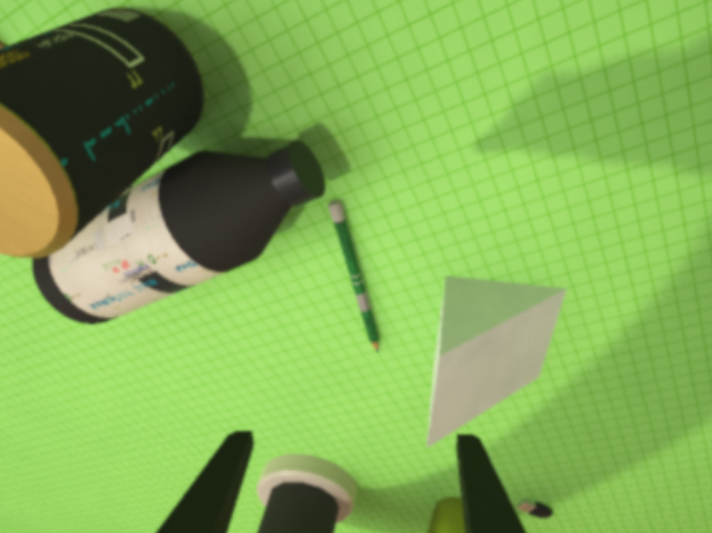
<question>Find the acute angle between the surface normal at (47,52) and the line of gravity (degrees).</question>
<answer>approx. 90°</answer>
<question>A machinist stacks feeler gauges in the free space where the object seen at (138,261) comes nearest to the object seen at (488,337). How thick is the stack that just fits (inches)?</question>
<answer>approx. 3.7 inches</answer>
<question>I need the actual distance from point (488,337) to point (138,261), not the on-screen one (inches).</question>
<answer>approx. 7.5 inches</answer>
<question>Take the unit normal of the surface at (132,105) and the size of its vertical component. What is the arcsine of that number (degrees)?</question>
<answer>approx. 0°</answer>
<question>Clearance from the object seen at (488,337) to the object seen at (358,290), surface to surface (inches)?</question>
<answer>approx. 1.5 inches</answer>
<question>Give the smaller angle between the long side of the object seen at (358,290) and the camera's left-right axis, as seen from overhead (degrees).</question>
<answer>approx. 76°</answer>
